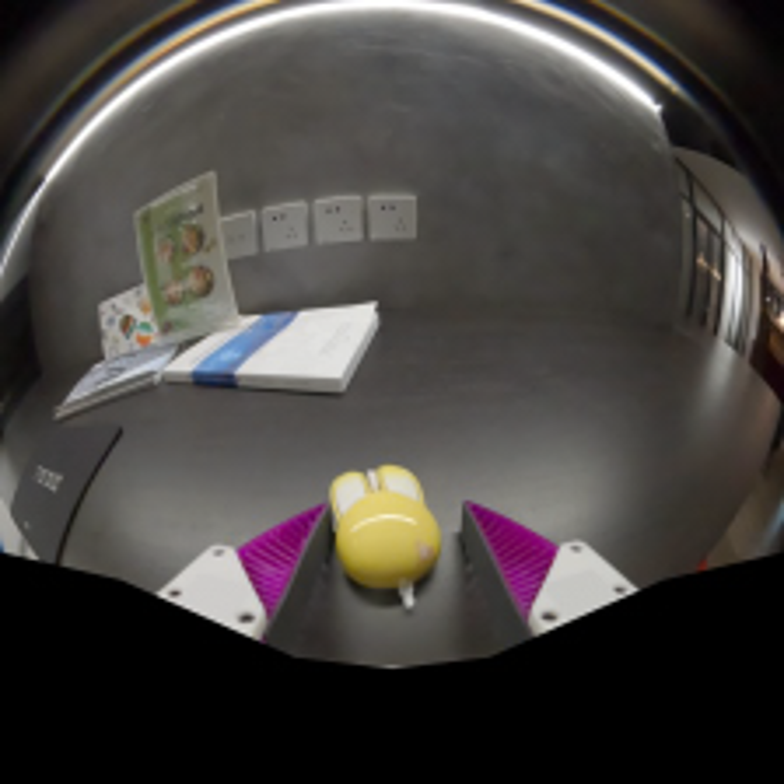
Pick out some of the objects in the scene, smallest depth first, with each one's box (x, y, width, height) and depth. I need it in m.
yellow toy: [329, 466, 112, 143]; 0.135 m
white book: [164, 304, 214, 88]; 0.387 m
white wall socket: [220, 210, 39, 49]; 0.479 m
white wall socket: [262, 203, 46, 49]; 0.491 m
white wall socket: [315, 196, 49, 49]; 0.499 m
white wall socket: [368, 196, 48, 46]; 0.507 m

